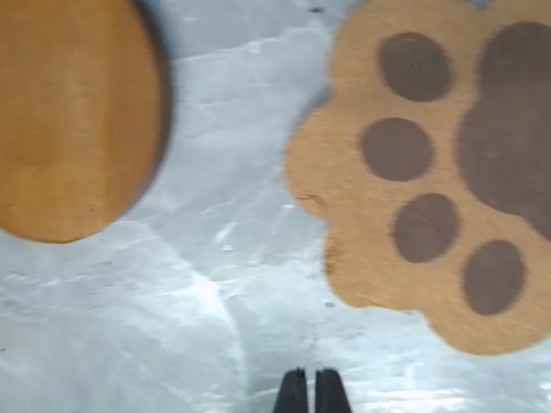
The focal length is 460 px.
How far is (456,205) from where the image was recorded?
0.148 m

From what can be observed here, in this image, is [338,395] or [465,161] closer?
[338,395]

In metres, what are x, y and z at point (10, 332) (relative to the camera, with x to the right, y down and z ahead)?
(-0.119, 0.051, 0.233)

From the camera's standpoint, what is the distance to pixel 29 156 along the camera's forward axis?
0.190 m

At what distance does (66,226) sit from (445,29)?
0.520 feet

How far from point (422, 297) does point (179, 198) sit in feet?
0.322

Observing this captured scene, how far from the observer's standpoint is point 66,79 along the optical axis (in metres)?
0.176

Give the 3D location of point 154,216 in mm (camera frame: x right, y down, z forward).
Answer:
(-47, 2, 192)

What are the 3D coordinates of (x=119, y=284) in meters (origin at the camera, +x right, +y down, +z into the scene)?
(-0.064, 0.029, 0.207)

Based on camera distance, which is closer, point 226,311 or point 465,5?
point 465,5

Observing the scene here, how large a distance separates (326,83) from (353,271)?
63 millimetres

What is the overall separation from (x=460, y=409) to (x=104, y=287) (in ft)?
0.490

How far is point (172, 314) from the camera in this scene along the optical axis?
20.2 cm

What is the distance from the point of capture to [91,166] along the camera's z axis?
0.182 m

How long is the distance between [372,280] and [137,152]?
9.6cm

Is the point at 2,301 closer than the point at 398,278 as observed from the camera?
No

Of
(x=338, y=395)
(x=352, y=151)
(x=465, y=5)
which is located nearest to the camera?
(x=338, y=395)

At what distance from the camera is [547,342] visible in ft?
0.516

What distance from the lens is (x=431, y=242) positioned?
154 mm

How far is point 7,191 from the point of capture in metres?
0.197

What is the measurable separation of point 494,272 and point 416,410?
2.40 inches

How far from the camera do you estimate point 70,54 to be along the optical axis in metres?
0.172

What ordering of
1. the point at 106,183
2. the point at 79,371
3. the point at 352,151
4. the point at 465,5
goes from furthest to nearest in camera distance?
the point at 79,371 → the point at 106,183 → the point at 352,151 → the point at 465,5
